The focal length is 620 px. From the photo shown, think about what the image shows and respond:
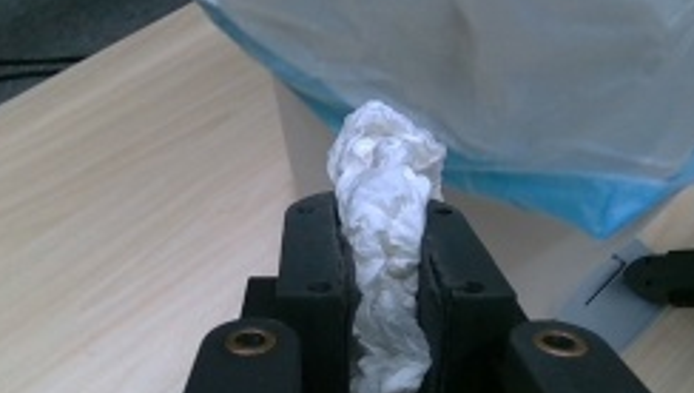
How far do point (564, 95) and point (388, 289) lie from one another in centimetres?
8.0

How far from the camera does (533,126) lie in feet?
0.517

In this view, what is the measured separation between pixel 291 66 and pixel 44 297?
22.8 centimetres

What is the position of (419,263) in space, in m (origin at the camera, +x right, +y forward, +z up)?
(0.011, 0.095, -0.010)

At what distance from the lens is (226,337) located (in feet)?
0.241

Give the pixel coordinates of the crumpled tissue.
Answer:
[385,180]

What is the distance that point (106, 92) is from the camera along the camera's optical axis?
1.377 ft

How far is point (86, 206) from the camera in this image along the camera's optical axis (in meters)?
0.365

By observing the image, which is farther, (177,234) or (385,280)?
(177,234)

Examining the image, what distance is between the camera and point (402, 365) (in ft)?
0.287

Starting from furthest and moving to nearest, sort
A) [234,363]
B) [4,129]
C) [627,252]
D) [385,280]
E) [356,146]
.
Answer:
[4,129]
[627,252]
[356,146]
[385,280]
[234,363]

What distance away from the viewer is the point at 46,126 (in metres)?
0.403

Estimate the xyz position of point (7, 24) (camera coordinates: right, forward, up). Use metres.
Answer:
(-0.813, 1.442, 0.411)

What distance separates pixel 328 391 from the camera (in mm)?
81

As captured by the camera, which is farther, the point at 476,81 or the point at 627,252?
the point at 627,252

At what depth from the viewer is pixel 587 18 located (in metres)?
0.131

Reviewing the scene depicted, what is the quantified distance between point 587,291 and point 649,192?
0.587 ft

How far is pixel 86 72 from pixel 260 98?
0.130m
